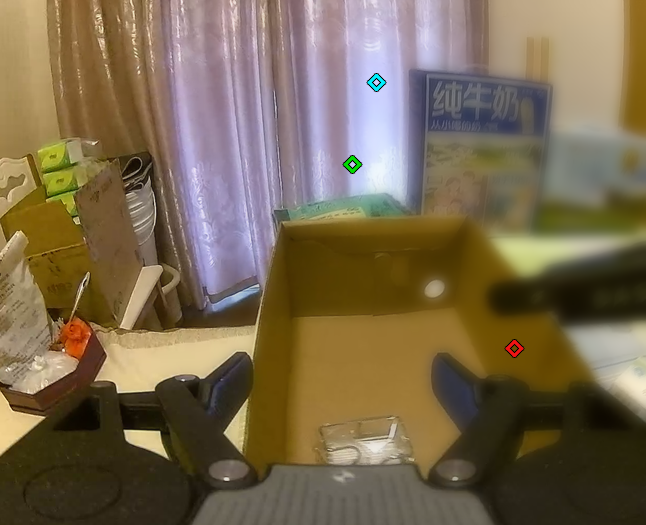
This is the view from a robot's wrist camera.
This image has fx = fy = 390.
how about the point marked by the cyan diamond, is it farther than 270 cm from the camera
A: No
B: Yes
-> A: No
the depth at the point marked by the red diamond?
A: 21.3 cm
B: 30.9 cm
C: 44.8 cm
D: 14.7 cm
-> B: 30.9 cm
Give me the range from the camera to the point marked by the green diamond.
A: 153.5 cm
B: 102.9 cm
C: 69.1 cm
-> A: 153.5 cm
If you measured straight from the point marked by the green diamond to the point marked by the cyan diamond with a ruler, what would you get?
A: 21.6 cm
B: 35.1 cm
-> B: 35.1 cm
